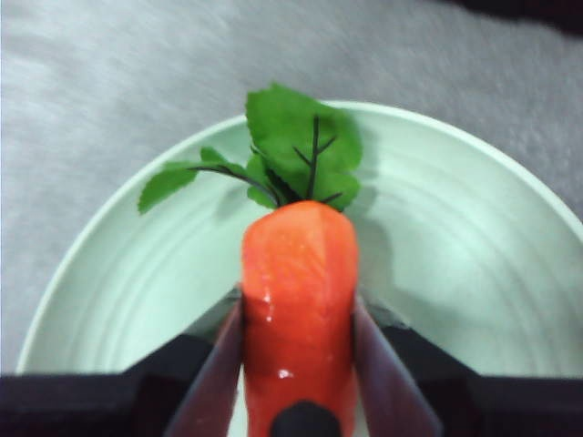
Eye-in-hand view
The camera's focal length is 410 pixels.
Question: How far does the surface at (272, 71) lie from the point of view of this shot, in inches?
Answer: 8.2

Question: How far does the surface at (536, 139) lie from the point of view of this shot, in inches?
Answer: 6.1

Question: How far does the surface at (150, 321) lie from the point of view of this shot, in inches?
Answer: 6.8

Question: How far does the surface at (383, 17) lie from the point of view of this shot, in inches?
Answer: 7.9

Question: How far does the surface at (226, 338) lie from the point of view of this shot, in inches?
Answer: 3.9

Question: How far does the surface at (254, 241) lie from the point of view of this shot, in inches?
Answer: 4.9

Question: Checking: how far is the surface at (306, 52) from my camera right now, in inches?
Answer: 8.1

